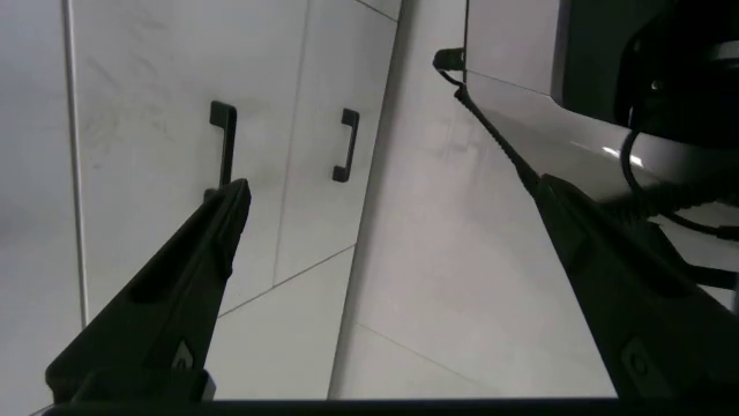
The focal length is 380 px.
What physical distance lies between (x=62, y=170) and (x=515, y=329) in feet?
2.25

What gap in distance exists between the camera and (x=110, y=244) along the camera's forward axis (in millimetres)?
294

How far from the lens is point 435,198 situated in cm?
71.7

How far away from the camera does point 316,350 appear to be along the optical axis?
62.3 cm

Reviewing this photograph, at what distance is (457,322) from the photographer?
741mm

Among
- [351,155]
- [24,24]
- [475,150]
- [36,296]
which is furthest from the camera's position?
[475,150]

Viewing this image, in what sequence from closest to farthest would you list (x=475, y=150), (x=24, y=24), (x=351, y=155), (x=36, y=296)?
(x=24, y=24) → (x=36, y=296) → (x=351, y=155) → (x=475, y=150)

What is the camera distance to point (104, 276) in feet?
0.98

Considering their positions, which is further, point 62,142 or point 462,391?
point 462,391

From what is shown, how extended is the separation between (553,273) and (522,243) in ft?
0.23

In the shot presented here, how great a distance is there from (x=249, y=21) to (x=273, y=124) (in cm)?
9.7

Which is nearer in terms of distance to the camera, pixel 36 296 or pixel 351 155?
pixel 36 296

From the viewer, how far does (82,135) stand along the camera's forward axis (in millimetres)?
256

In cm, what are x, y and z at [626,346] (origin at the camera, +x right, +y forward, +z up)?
(6.1, 8.9, -3.1)

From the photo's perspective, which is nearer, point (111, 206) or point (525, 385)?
point (111, 206)

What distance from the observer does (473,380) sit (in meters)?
0.75

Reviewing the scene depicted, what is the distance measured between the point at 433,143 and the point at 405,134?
0.06m

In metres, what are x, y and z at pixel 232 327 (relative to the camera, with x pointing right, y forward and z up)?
(-0.156, 0.438, -0.132)

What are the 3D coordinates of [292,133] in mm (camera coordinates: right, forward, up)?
(-83, 422, 89)

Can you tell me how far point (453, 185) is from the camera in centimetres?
69.5

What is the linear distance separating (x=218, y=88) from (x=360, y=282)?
0.43 meters

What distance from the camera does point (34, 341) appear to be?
273mm

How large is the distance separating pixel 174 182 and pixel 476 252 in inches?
20.98
